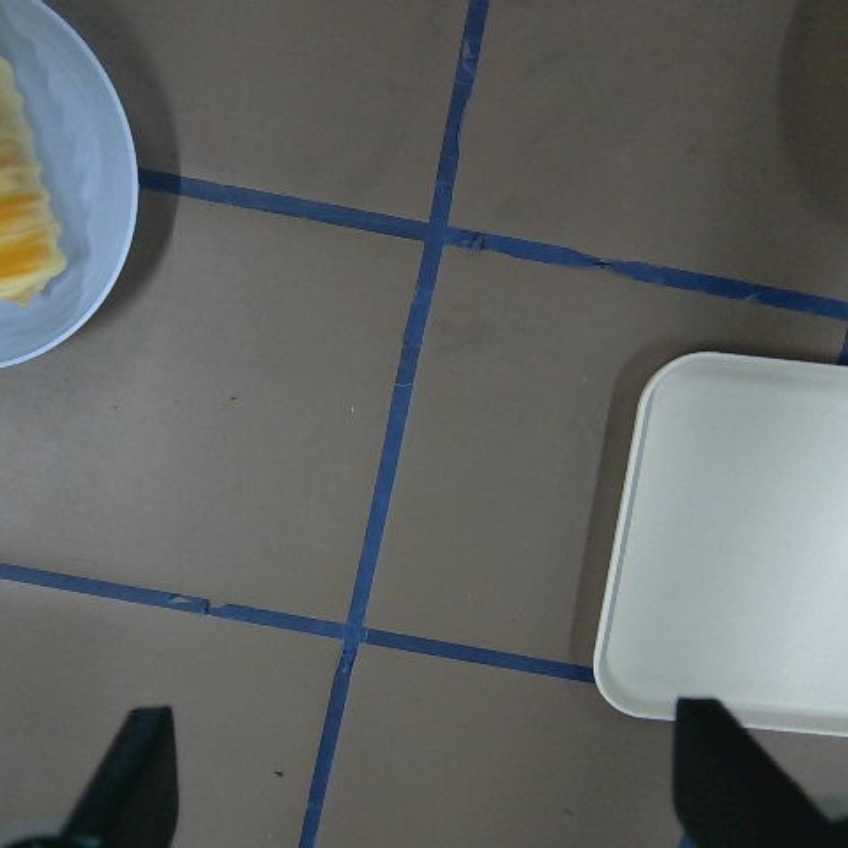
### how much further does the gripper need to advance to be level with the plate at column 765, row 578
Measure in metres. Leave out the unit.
0.318

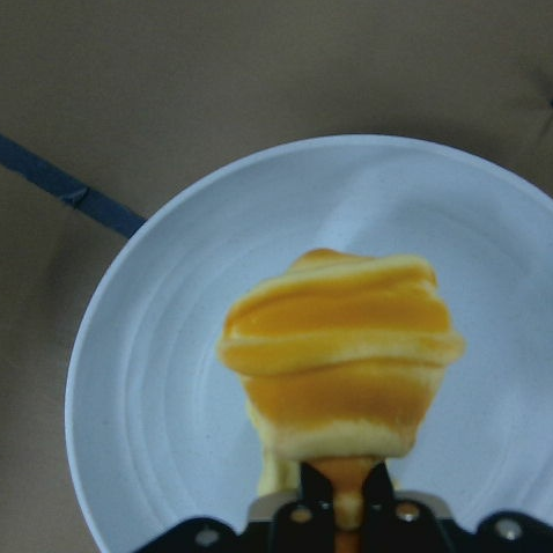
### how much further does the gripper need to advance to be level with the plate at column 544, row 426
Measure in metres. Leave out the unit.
0.039

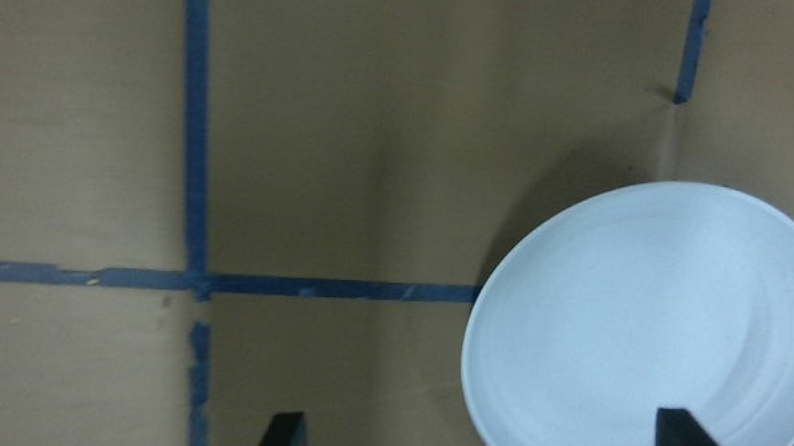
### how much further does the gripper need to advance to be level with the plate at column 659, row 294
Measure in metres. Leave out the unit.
0.195

